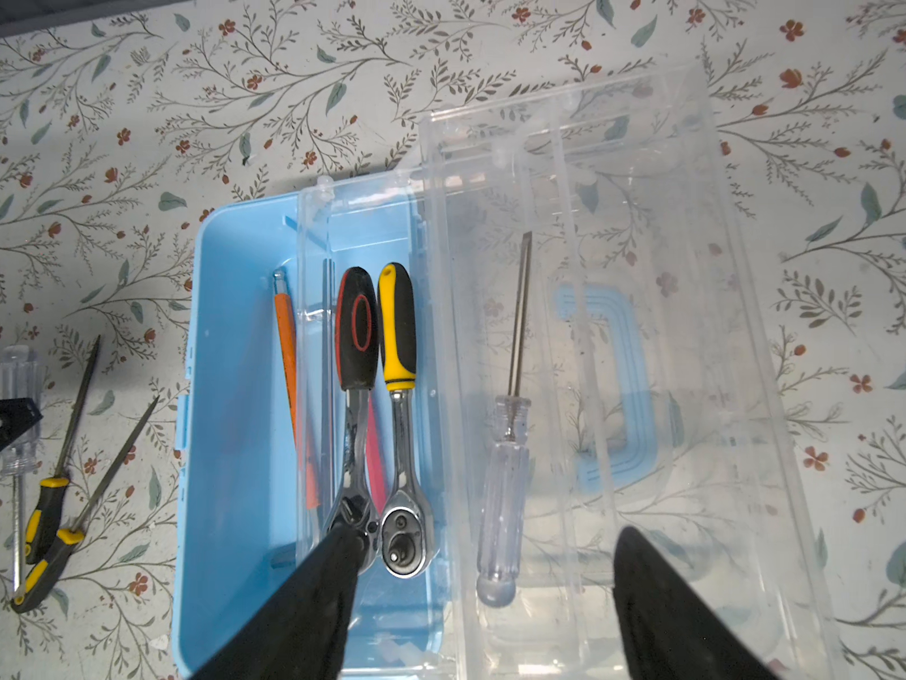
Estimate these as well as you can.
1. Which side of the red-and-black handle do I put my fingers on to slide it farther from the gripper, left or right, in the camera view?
right
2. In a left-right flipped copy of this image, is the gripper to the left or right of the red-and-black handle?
left
